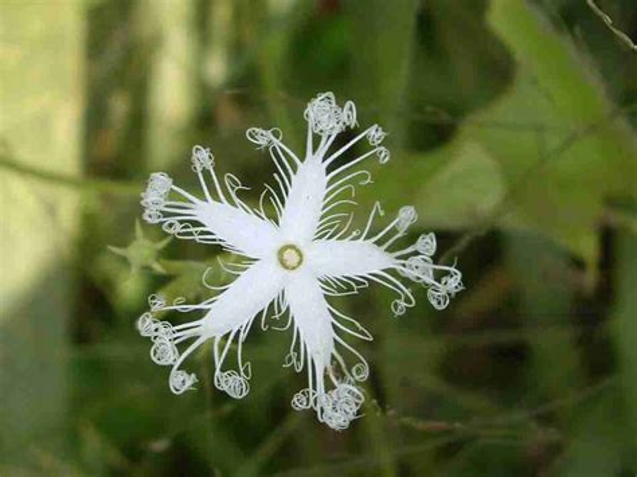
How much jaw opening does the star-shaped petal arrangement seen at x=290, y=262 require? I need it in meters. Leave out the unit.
0.042
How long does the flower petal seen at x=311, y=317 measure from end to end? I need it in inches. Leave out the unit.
0.5
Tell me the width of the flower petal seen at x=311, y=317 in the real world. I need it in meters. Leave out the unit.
0.005
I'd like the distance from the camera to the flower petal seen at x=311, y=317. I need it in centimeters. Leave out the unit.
21.1
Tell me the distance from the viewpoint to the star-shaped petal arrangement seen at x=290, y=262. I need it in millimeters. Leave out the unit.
212
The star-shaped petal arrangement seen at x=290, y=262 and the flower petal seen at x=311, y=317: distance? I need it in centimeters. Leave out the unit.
0.8
